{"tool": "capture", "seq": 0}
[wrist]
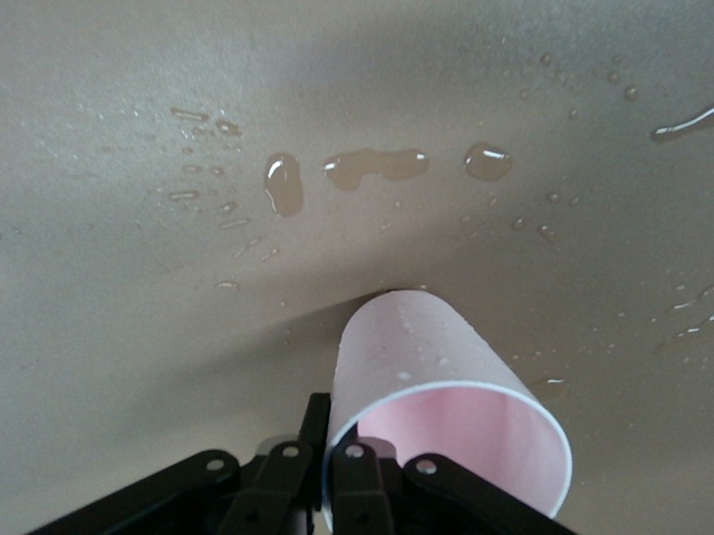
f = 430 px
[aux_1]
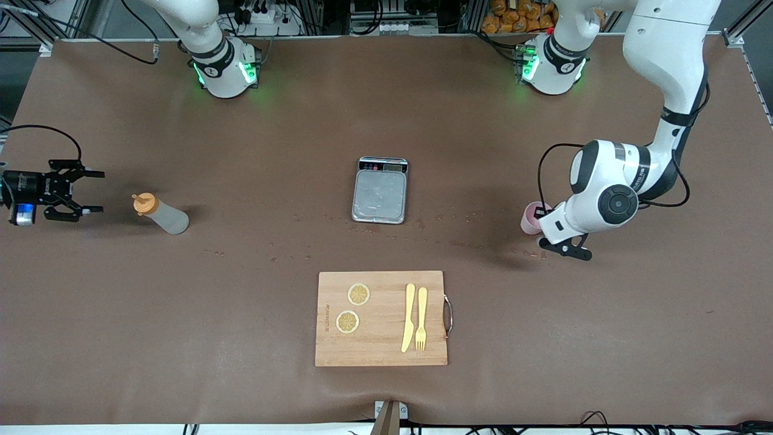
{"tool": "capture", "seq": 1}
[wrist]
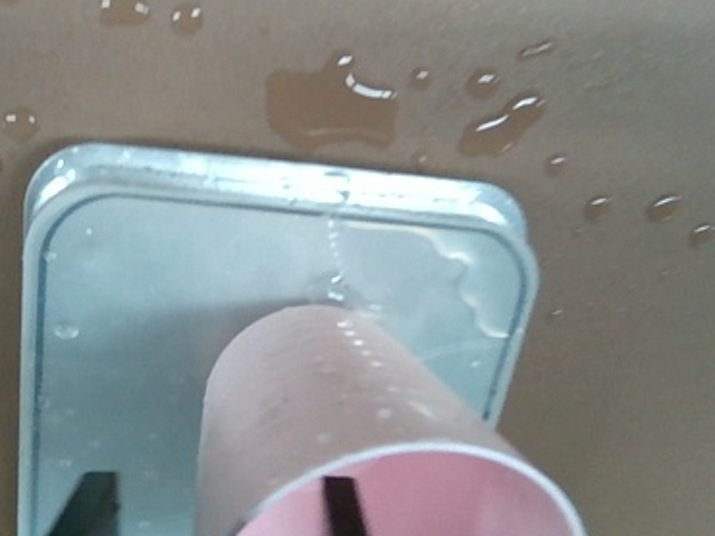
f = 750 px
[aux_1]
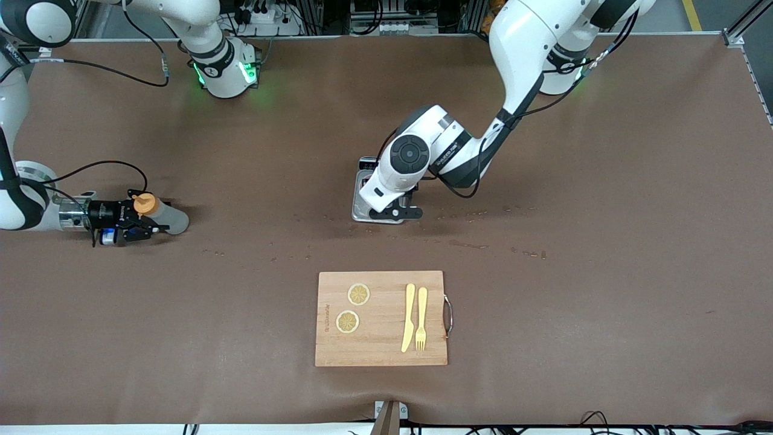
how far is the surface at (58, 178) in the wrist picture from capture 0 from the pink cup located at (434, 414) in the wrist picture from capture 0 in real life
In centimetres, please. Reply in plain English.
Straight-line distance, the pink cup located at (434, 414) in the wrist picture from capture 0 to the surface at (58, 178) in the wrist picture from capture 0: 18.8 cm.
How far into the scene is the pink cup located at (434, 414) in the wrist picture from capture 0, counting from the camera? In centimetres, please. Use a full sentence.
The picture puts the pink cup located at (434, 414) in the wrist picture from capture 0 at a depth of 19.7 cm.
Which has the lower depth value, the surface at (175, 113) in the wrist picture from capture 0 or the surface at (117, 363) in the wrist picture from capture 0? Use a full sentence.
Measured from the camera, the closer of the surface at (175, 113) in the wrist picture from capture 0 and the surface at (117, 363) in the wrist picture from capture 0 is the surface at (175, 113) in the wrist picture from capture 0.
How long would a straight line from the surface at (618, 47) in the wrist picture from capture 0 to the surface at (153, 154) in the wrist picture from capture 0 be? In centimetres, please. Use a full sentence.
Going straight from the surface at (618, 47) in the wrist picture from capture 0 to the surface at (153, 154) in the wrist picture from capture 0 covers 18.3 cm.
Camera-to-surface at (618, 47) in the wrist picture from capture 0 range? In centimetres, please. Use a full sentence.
The camera is separated from the surface at (618, 47) in the wrist picture from capture 0 by 16.0 cm.
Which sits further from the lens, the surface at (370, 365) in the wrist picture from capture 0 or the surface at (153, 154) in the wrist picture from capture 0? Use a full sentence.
Of the pair the surface at (153, 154) in the wrist picture from capture 0 and the surface at (370, 365) in the wrist picture from capture 0, the one farther out is the surface at (153, 154) in the wrist picture from capture 0.
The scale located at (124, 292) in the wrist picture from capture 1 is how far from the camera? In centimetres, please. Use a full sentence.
The range from the camera to the scale located at (124, 292) in the wrist picture from capture 1 is 19.0 cm.
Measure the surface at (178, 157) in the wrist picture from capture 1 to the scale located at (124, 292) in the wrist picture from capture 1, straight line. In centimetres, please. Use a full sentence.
The segment joining the surface at (178, 157) in the wrist picture from capture 1 and the scale located at (124, 292) in the wrist picture from capture 1 has a length of 3.9 cm.
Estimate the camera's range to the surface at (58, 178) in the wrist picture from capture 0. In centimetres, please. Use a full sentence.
The surface at (58, 178) in the wrist picture from capture 0 appears at a camera distance of 17.3 cm.
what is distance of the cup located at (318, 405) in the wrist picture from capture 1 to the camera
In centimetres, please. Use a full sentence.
The picture puts the cup located at (318, 405) in the wrist picture from capture 1 at a depth of 14.8 cm.
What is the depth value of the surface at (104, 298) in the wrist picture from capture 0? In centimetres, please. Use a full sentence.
The z-distance from the camera to the surface at (104, 298) in the wrist picture from capture 0 is 19.4 cm.
